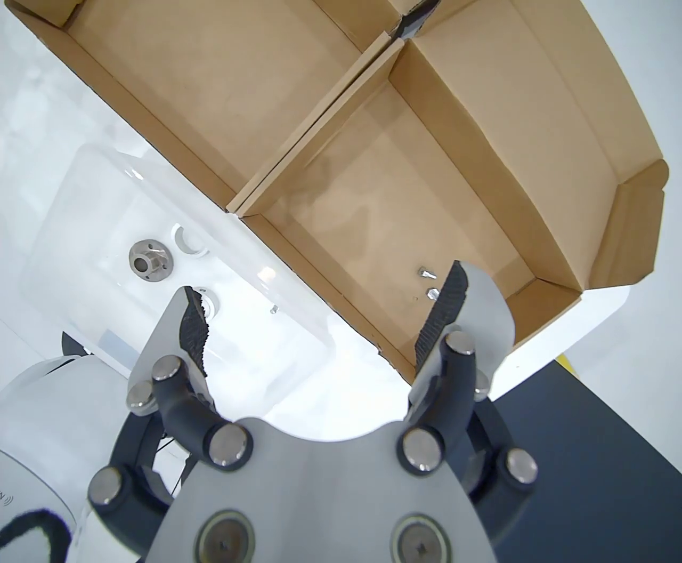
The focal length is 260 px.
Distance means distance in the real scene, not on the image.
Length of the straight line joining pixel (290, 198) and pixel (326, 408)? 32.3 centimetres
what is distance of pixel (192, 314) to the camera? 10.3 centimetres
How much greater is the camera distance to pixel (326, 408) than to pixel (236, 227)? 8.7 centimetres
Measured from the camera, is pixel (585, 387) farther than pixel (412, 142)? Yes
